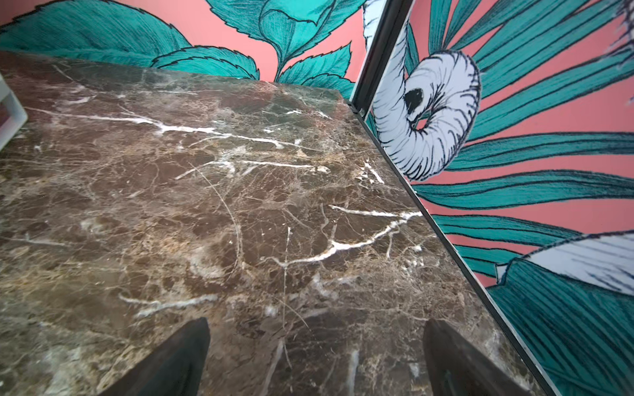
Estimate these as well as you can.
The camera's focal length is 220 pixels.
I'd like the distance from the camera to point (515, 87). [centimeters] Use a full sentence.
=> The range from the camera to point (515, 87) is 23.8 centimeters.
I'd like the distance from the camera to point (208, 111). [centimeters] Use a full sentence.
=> The range from the camera to point (208, 111) is 29.7 centimeters.
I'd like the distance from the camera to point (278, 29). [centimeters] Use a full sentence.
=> The range from the camera to point (278, 29) is 35.7 centimeters.
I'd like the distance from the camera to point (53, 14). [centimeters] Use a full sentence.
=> The range from the camera to point (53, 14) is 28.0 centimeters.
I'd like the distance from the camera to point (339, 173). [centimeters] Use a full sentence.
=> The range from the camera to point (339, 173) is 28.1 centimeters.
